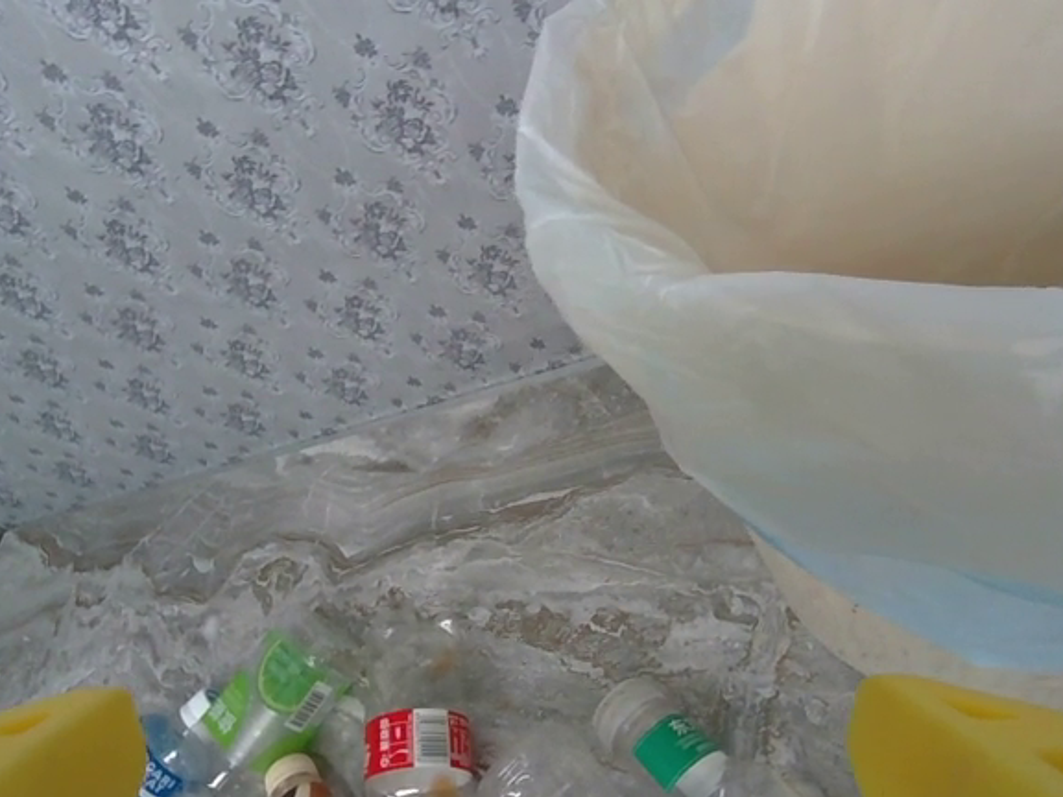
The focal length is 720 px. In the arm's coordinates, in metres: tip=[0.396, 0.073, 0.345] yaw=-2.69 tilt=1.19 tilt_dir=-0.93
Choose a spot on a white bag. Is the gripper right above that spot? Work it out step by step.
White bag: at (781, 353)
Where the gripper would land: below the picture
Error right in the picture ~ 0.051 m
Error up in the picture ~ 0.076 m
Picture right, in the arm's axes = (cos(yaw), sin(yaw)) = (cos(-2.69), sin(-2.69)) = (-0.900, -0.436)
Picture up, in the arm's axes = (-sin(yaw), cos(yaw)) = (0.436, -0.900)
Move = error right * picture right + error up * picture up = 0.051 * (-0.900, -0.436) + 0.076 * (0.436, -0.900) = (-0.013, -0.091) m
Target = tip + move = (0.396, 0.073) + (-0.013, -0.091) = (0.383, -0.018) m
Length of the move = sqrt((-0.013)**2 + (-0.091)**2) = 0.092 m
Lined up (within 0.02 m)? 0.092 >= 0.02, so no
